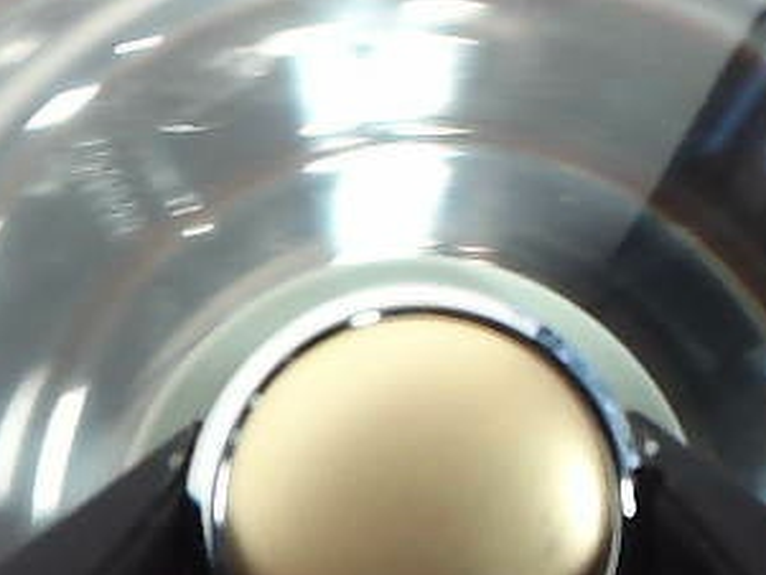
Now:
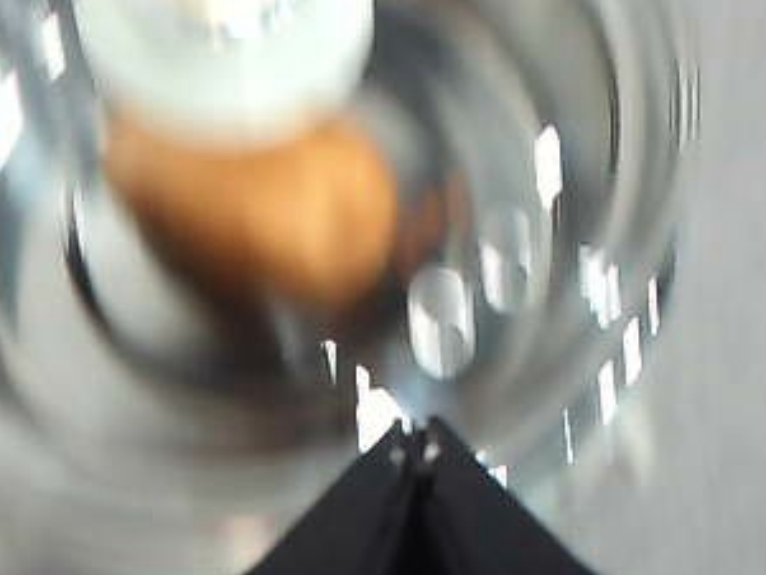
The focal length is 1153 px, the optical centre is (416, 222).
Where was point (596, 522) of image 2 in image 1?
out of view
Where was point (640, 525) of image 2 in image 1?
out of view
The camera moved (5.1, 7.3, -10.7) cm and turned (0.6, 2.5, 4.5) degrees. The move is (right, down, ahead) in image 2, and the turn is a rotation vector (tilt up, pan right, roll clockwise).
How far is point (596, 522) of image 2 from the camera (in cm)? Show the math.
Same point in image 1: out of view, so can't triangulate
Estimated depth: about 40.8 cm
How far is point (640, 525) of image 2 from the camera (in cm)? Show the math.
Same point in image 1: out of view, so can't triangulate
Estimated depth: about 40.8 cm
